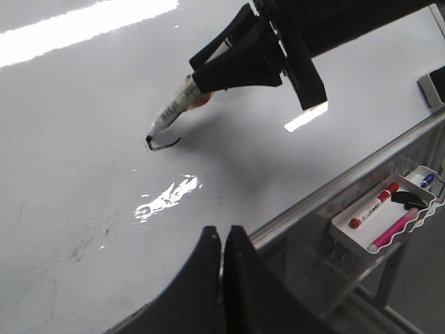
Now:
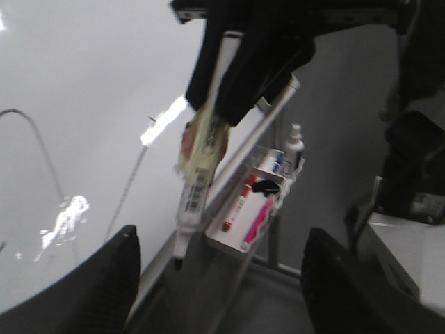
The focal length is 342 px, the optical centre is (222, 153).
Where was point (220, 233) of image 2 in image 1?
[347, 228]
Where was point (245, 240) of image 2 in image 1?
[373, 243]
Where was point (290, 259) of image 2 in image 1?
[403, 308]
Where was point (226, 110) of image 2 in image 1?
moved
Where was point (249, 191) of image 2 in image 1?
[388, 197]
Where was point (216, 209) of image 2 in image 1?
[347, 203]
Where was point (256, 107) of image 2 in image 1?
[425, 105]
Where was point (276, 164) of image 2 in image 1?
[423, 182]
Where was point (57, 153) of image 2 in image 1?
hidden
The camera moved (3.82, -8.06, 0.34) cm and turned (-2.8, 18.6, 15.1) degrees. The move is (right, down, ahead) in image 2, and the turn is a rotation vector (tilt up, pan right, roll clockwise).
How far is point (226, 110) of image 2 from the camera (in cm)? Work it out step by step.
In image 1: it moved, so can't triangulate
Depth ~ 17.6 cm
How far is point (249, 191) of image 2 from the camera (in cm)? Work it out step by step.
In image 1: (388, 197)
Lens distortion: small
Without the rotation = (388, 197) rotated by (2.8, -18.6, -15.1) degrees = (270, 150)
Disparity in y = 150 - 191 = -41 px
Pixels from centre = 150 - 153 = -3 px
Depth = (focal length * move down - pixels from centre * move ahead) / disparity = (342 * (-8.06) - (-3) * 0.34) / (-41) = (-2756.52 - (-1.02)) / (-41) = -2755.5 / (-41) = 67.2 cm
